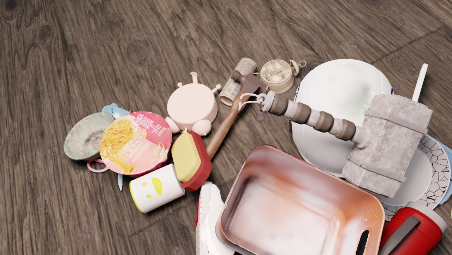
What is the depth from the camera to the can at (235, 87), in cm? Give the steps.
Edges: (251, 59), (222, 102)
True size across the view ≈ 14.3 cm
Size in pixels = √((251 − 222)² + (102 − 59)²) = 52 px
Focal length ≈ 320 px
Depth = focal length × true size / size in pixels = 320 × 14.3 / 52 = 88.0 cm
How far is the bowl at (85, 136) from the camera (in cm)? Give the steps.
Edges: (96, 112), (77, 160)
True size across the view ≈ 14.1 cm
Size in pixels = √((96 − 77)² + (160 − 112)²) = 52 px
Depth = focal length × true size / size in pixels = 320 × 14.1 / 52 = 86.8 cm
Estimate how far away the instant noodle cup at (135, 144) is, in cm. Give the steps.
Edges: (100, 144), (171, 144)
True size across the view ≈ 18.2 cm
Size in pixels = 171 − 100 = 71 px
Depth = focal length × true size / size in pixels = 320 × 18.2 / 71 = 82.0 cm
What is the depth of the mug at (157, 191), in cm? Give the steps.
Edges: (133, 201), (178, 180)
True size across the view ≈ 11.8 cm
Size in pixels = √((178 − 133)² + (201 − 180)²) = 50 px
Depth = focal length × true size / size in pixels = 320 × 11.8 / 50 = 75.5 cm
